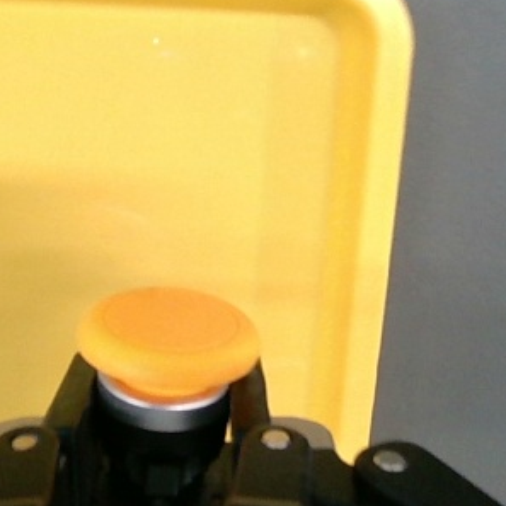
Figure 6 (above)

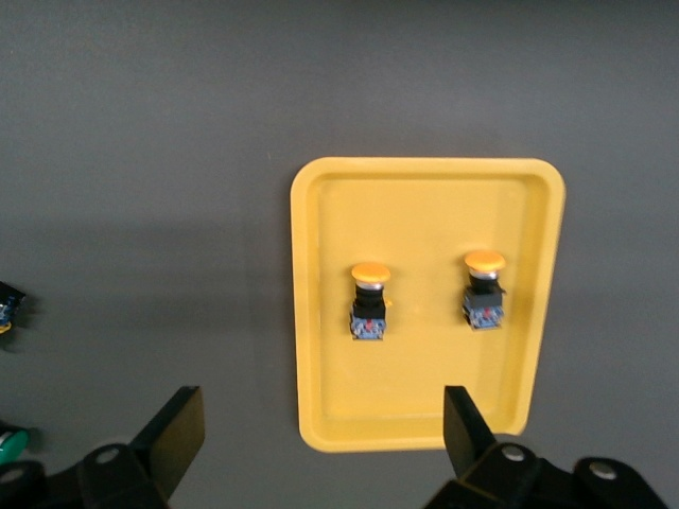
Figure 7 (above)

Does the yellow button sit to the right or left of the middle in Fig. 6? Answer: left
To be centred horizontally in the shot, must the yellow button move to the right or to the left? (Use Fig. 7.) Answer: left
